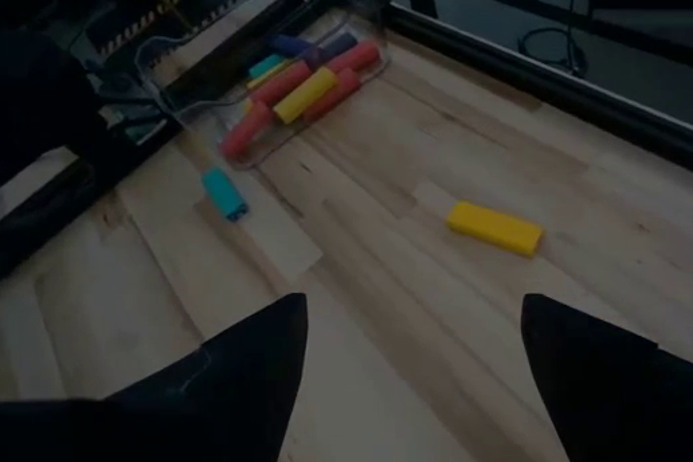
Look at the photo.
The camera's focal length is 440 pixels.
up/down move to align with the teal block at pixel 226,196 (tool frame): 6.8 centimetres down.
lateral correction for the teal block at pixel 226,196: 17.2 centimetres to the left.
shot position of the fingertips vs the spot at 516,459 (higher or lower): Higher.
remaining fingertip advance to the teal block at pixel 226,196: 35.7 centimetres.
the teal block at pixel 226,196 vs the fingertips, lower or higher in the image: Higher.
